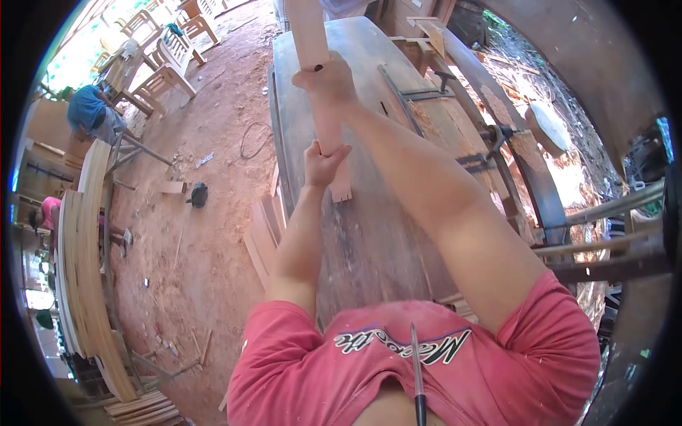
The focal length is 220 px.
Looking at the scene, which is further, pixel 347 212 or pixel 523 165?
pixel 523 165

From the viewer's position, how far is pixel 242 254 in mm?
1420

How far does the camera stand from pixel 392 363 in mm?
189

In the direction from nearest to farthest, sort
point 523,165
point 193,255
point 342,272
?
point 342,272
point 523,165
point 193,255

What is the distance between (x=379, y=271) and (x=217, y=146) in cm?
178.1

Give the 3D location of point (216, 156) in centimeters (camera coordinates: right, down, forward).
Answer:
(-111.6, -50.5, 159.1)

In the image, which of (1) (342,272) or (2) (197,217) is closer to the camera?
(1) (342,272)

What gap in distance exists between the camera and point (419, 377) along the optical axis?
0.554 ft

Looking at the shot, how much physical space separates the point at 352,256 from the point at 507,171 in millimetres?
788

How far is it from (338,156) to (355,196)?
0.19 metres

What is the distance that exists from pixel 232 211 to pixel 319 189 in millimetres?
1292

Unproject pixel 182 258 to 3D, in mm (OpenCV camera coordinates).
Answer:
(-1366, 359, 1411)

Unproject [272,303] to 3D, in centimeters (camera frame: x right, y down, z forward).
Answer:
(-11.2, 13.5, 29.9)

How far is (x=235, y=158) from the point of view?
1.56 metres

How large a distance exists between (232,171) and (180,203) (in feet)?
1.95

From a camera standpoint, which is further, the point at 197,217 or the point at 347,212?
the point at 197,217

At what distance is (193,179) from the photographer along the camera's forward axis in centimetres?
155.9

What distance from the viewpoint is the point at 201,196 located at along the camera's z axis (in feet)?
4.93

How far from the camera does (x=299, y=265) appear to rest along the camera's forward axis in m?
0.38

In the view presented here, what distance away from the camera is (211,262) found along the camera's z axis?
1.43 m

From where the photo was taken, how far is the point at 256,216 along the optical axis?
1374 millimetres

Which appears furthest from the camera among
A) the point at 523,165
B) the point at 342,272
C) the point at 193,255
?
the point at 193,255

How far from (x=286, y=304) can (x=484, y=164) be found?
2.345 feet
